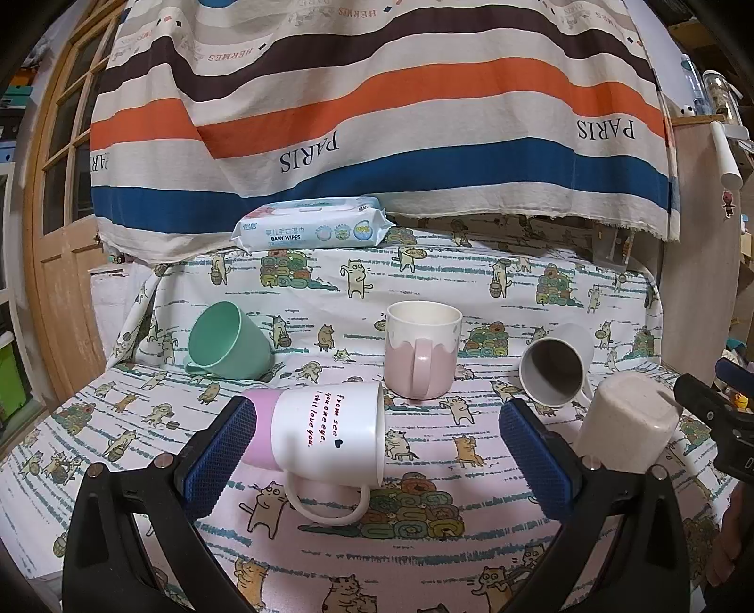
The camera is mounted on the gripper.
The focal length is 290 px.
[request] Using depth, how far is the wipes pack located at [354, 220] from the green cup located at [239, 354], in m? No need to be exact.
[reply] About 0.21 m apart.
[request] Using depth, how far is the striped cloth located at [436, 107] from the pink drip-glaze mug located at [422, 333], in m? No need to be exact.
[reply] About 0.32 m apart.
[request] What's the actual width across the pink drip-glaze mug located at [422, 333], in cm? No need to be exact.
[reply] About 8 cm across.
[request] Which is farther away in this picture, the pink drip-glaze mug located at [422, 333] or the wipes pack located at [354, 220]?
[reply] the wipes pack
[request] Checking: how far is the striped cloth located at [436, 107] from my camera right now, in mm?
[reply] Depth: 333 mm.
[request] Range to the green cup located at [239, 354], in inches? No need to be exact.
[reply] The depth is 12 in.
